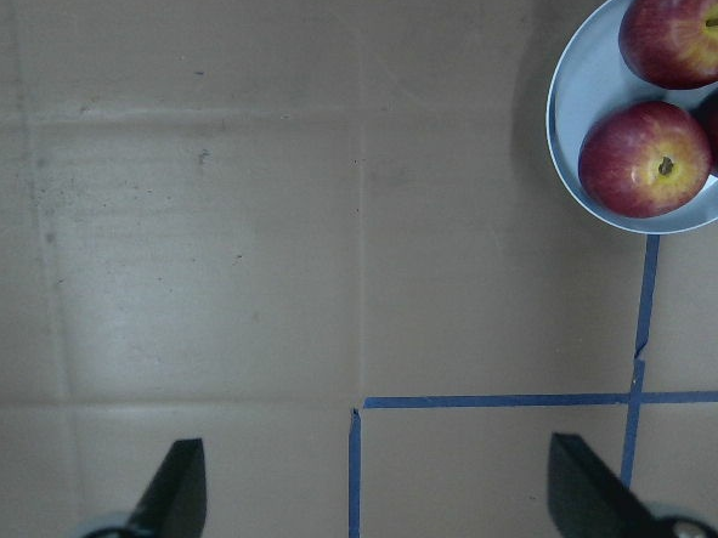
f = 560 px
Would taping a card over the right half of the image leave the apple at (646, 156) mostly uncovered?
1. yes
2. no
2
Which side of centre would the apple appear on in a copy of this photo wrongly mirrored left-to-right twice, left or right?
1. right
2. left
1
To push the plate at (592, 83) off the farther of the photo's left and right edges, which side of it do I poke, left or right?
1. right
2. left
1
